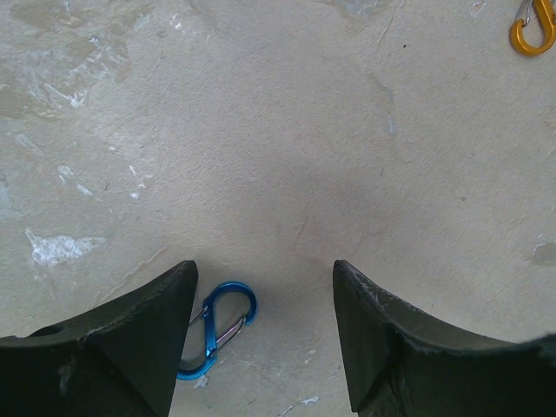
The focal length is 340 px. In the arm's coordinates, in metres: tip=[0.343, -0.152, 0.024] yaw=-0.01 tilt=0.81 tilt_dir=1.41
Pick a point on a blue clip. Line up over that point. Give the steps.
Blue clip: at (232, 286)
Going straight down, the gripper lands at: (261, 264)
Gap right in the picture: about -0.014 m
Gap up in the picture: about -0.009 m
Picture right, in the arm's axes = (cos(yaw), sin(yaw)) = (cos(-0.01), sin(-0.01)) = (1.000, -0.010)
Picture up, in the arm's axes = (-sin(yaw), cos(yaw)) = (0.010, 1.000)
Move = gap right * picture right + gap up * picture up = -0.014 * (1.000, -0.010) + (-0.009) * (0.010, 1.000) = (-0.014, -0.009) m
Goal = tip + move = (0.343, -0.152) + (-0.014, -0.009) = (0.329, -0.161) m
Distance to move = sqrt((-0.014)^2 + (-0.009)^2) = 0.017 m
Lined up already (within 0.02 m)? 0.017 < 0.02, so yes
